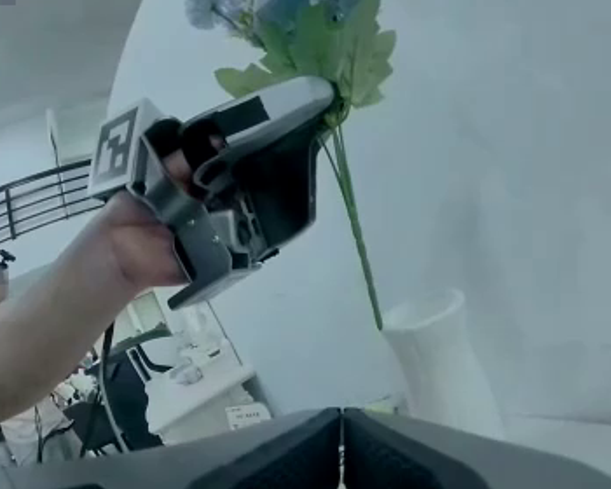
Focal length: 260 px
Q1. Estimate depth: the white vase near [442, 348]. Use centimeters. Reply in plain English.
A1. The white vase near [442, 348] sits 17.5 cm from the camera.

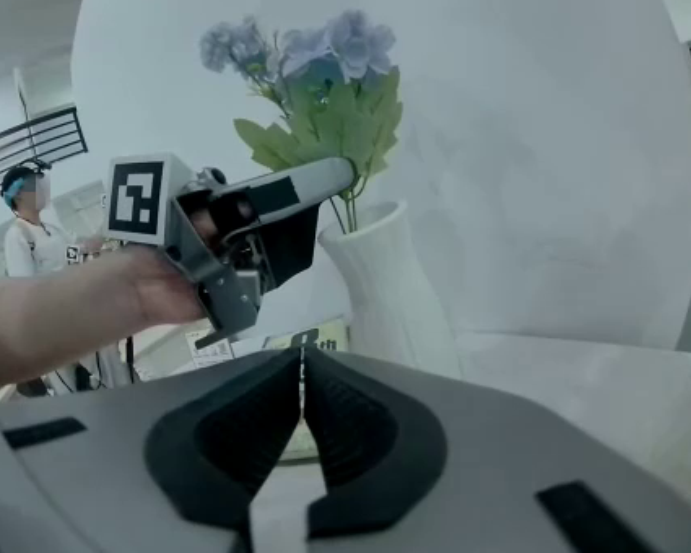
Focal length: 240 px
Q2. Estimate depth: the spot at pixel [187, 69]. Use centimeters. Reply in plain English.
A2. The spot at pixel [187, 69] sits 34.9 cm from the camera.

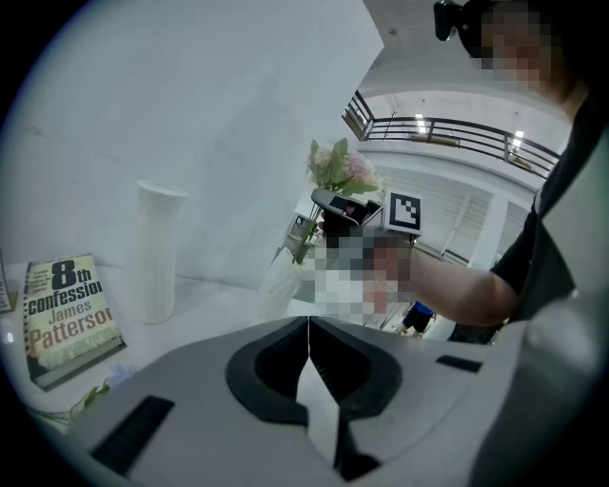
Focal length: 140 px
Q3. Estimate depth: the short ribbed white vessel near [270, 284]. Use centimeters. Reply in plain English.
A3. The short ribbed white vessel near [270, 284] sits 26.9 cm from the camera.

